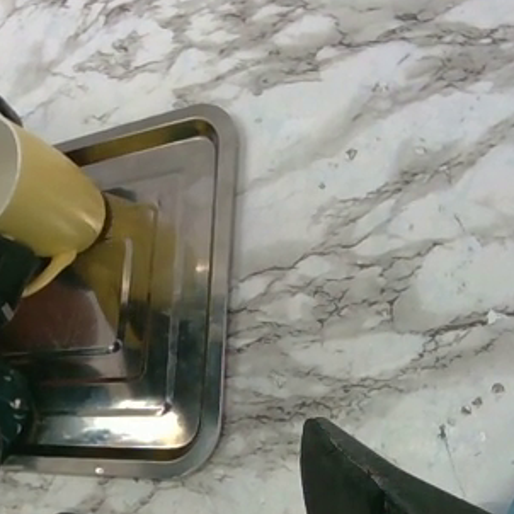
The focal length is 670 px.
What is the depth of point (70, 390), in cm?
48.5
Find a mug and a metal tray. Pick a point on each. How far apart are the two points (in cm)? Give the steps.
Mug: at (2, 172), depth ≈ 46.0 cm
Metal tray: at (119, 342), depth ≈ 47.2 cm
Offset across the image ≈ 14.2 cm
Depth offset = 47.2 − 46.0 = 1.2 cm
Straight-line distance = √(offset across the image² + depth offset²) = √(14.2² + 1.2²) = 14.3 cm
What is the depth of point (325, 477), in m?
0.124
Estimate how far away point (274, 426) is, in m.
0.397
